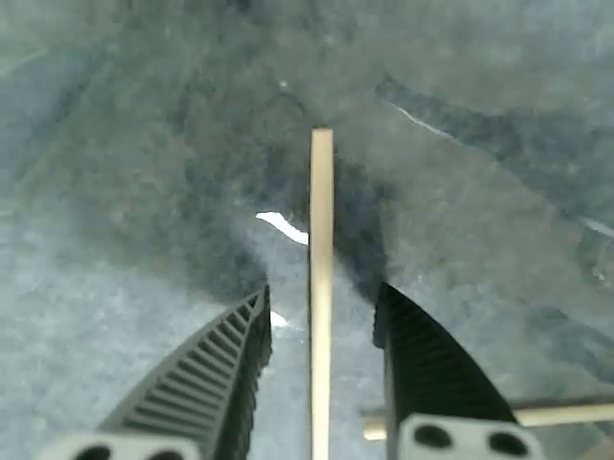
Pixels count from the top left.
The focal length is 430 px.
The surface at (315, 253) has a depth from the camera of 11.2 centimeters.
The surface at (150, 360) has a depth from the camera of 12.7 centimeters.
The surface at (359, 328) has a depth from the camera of 13.2 centimeters.
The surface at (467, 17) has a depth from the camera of 9.4 centimeters.
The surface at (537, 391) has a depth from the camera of 15.7 centimeters.
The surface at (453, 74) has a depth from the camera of 9.9 centimeters.
